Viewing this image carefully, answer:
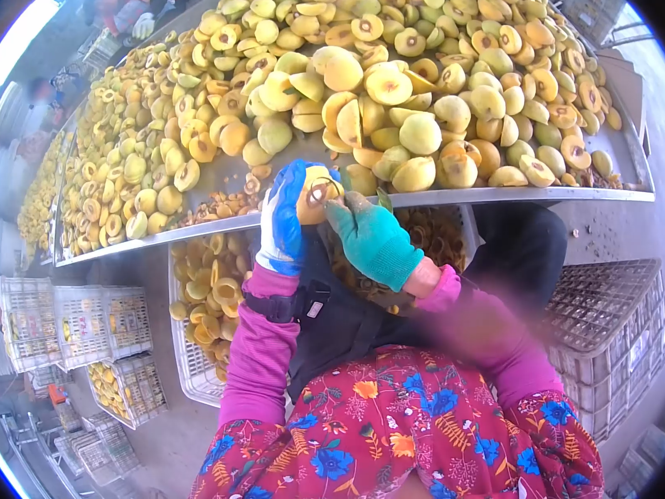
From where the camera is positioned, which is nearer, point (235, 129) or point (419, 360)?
point (419, 360)

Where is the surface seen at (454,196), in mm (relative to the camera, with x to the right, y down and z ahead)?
(175, -77, 334)

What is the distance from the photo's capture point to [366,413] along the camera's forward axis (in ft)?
0.690

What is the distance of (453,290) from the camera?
24.0cm

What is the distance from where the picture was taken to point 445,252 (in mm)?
560

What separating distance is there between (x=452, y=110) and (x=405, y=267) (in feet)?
0.859

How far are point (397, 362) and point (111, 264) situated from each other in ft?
5.355

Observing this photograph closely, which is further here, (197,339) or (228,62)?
(197,339)

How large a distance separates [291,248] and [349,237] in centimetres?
6.9

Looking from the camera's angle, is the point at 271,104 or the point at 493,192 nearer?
the point at 493,192

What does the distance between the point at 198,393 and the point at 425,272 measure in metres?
0.779

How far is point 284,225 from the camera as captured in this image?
27.0 centimetres

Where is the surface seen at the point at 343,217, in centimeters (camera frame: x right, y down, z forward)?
(1.1, -3.4, 27.1)

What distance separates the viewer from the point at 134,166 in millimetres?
489

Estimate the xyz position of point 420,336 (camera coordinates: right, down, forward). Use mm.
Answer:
(149, 146, 398)

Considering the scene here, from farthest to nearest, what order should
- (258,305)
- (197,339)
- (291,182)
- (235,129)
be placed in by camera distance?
(197,339)
(235,129)
(258,305)
(291,182)

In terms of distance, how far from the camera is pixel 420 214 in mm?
596

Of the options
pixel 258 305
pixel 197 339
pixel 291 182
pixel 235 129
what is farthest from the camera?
pixel 197 339

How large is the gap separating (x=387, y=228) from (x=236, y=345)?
23.6 cm

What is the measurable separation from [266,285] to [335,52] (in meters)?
0.372

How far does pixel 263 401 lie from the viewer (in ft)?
0.904

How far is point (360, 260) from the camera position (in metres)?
0.258

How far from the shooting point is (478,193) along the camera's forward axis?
0.324m
